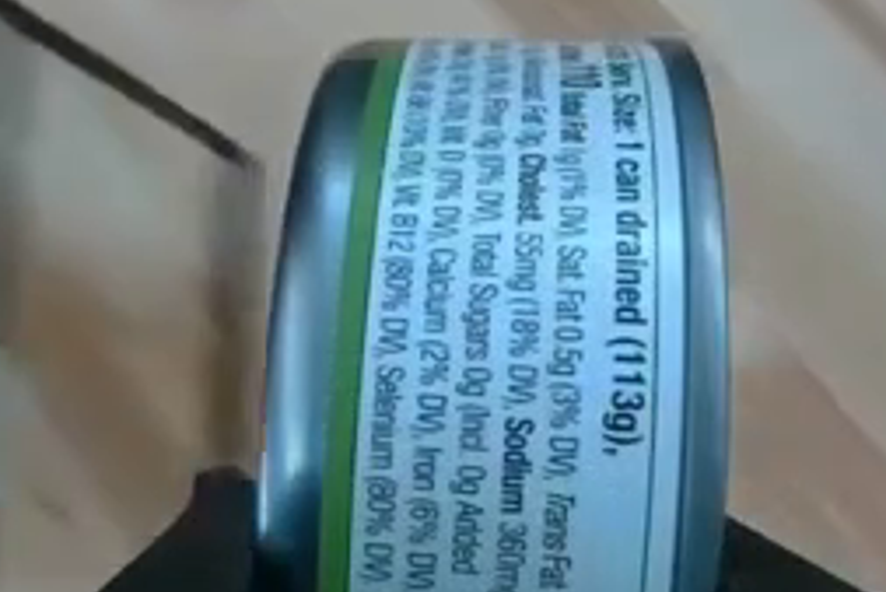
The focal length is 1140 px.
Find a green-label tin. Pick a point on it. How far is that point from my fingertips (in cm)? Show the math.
Where the fingertips would meet: at (438, 535), depth ≈ 11.0 cm
Green-label tin: at (495, 429), depth ≈ 8.0 cm
Ahead = object depth - fingertip depth = 8.0 - 11.0 = -3.0 cm
Right of the fingertips ≈ 0.1 cm
Down from the fingertips ≈ -1.3 cm
Distance = √(ahead² + right² + down²) = √((-3.0)² + 0.1² + (-1.3)²) = 3.3 cm
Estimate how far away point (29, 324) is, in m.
0.430
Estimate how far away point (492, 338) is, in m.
0.082
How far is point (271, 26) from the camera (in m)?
0.413
